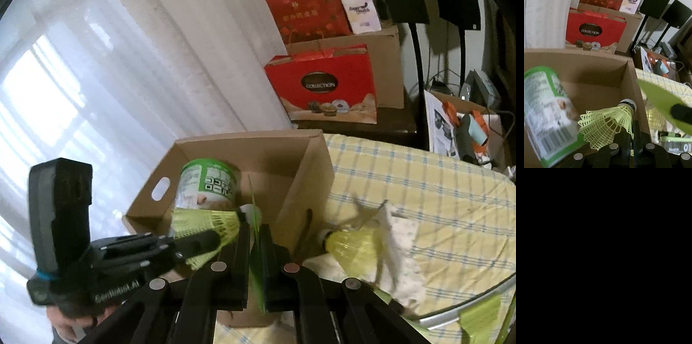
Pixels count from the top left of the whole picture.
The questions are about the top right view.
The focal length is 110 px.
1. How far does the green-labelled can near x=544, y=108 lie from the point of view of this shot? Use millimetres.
129 millimetres
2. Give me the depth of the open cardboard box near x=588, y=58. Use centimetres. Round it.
24 centimetres
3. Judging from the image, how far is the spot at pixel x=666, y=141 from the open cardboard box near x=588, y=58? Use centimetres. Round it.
25 centimetres
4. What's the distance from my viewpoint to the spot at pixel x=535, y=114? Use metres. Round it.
0.12 metres
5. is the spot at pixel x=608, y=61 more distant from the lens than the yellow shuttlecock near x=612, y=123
yep
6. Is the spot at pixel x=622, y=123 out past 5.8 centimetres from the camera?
yep
